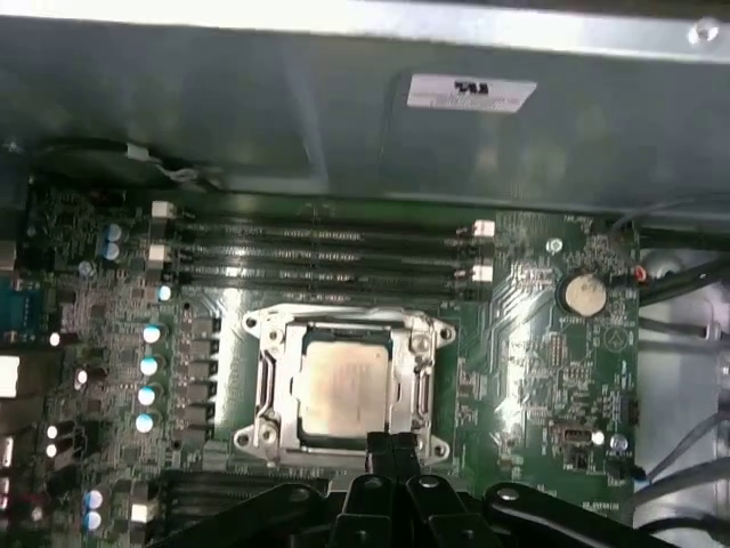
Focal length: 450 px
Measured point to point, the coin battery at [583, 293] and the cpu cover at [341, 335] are 11.8cm apart.
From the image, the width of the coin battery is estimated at 2.4cm.
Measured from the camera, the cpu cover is 21.5cm away.
